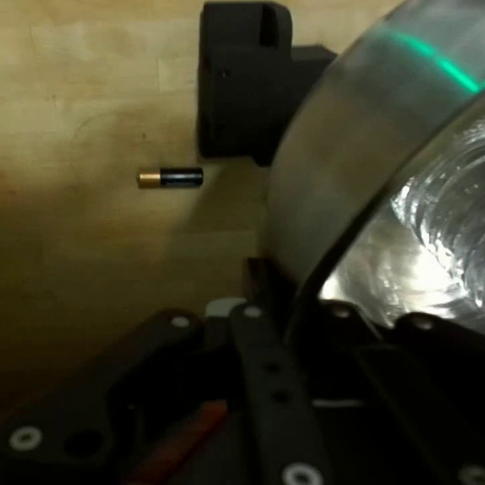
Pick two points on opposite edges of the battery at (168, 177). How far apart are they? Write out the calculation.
Real span ≈ 5.2 cm
Edge pixels: (136, 178), (203, 177)
Span in the image = √((203 - 136)² + (178 - 177)²) = 67 px
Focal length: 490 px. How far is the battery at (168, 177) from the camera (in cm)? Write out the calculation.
Depth = focal length · real span / span in the image = 490 · 5.2 / 67 = 38.0 cm
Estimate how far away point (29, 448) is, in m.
0.08
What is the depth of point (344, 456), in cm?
8.3
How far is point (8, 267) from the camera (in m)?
0.42
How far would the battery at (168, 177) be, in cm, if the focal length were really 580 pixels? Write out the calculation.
Depth = focal length · real span / span in the image = 580 · 5.2 / 67 = 45.0 cm
